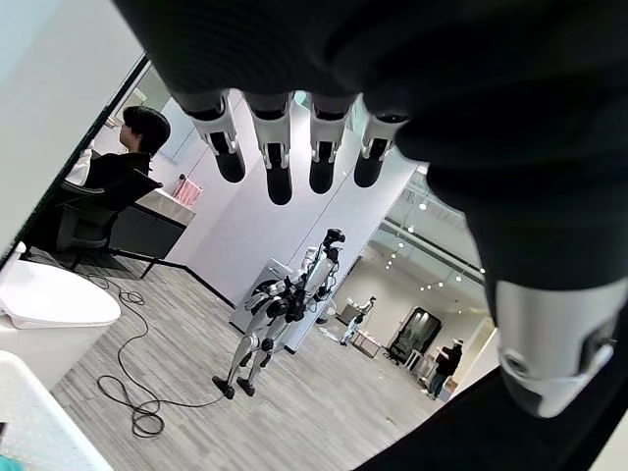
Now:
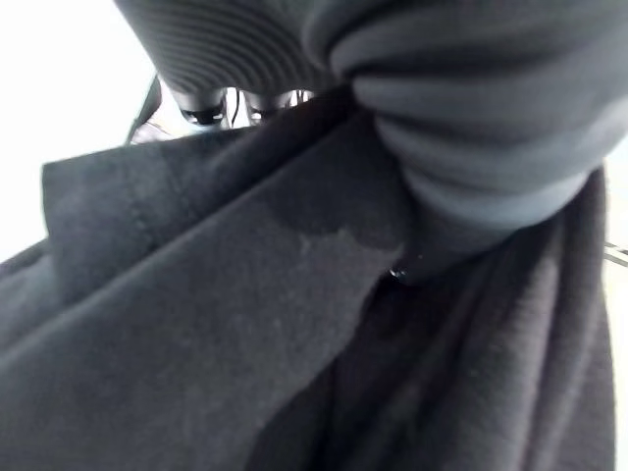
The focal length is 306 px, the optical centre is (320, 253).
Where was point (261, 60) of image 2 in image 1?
on the gripper
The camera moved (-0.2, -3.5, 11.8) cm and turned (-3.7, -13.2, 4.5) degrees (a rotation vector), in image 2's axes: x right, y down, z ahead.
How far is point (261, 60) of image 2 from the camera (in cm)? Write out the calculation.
Same point in image 1: it moves with the camera, so can't triangulate
Estimated depth ≈ 7.2 cm
